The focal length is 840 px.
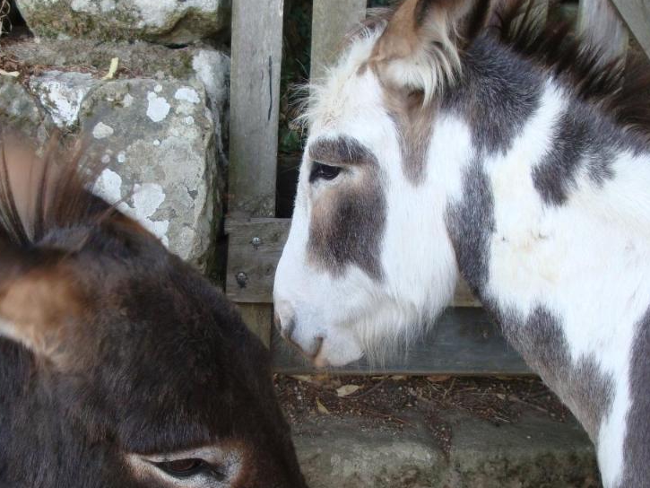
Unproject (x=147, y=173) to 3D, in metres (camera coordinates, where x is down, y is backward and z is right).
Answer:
(-0.25, -2.98, -0.63)

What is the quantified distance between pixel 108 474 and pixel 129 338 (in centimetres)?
28

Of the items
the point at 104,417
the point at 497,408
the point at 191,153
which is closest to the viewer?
the point at 104,417

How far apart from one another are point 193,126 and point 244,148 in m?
0.31

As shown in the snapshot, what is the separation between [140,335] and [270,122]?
5.96 feet

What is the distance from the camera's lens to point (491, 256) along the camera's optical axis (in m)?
2.25

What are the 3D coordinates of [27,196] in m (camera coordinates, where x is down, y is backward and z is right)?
(-0.10, -1.73, -0.62)

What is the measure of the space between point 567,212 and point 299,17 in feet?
7.93

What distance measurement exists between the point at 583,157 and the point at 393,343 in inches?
32.4

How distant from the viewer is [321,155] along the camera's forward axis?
245cm

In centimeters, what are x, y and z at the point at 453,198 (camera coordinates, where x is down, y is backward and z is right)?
(-12, -228, 34)

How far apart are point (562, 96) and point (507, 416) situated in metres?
1.70

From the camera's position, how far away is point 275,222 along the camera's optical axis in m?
3.27

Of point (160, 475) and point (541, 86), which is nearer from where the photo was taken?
point (160, 475)

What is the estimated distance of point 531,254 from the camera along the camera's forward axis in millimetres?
2187

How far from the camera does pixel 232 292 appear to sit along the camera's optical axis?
10.9 ft

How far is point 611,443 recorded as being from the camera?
210cm

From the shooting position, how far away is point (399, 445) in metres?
3.26

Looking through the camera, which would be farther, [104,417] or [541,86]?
[541,86]

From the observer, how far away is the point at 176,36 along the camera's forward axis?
330cm

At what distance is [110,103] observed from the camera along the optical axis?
303 cm

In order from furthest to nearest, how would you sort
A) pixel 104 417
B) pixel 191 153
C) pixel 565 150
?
1. pixel 191 153
2. pixel 565 150
3. pixel 104 417

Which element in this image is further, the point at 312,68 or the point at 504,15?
the point at 312,68
